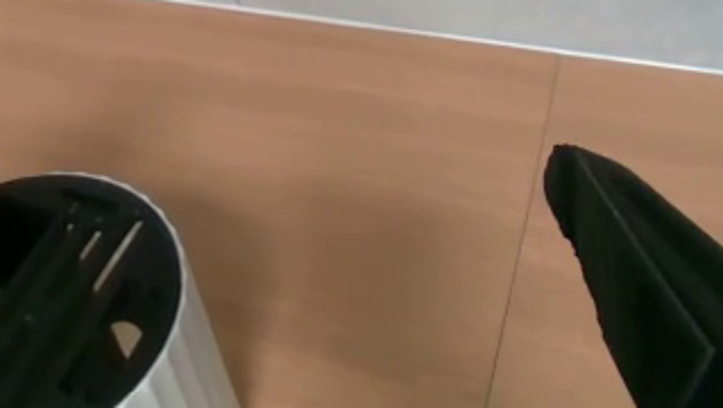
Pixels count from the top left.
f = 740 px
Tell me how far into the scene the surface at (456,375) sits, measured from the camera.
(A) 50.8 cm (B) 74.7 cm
A
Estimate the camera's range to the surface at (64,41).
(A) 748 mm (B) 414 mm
A
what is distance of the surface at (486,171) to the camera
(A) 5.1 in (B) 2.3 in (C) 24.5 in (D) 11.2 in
C
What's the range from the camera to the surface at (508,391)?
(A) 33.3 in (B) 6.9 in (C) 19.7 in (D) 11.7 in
C
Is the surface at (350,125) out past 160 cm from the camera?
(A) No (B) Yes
A
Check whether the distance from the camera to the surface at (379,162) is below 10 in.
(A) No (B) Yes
A
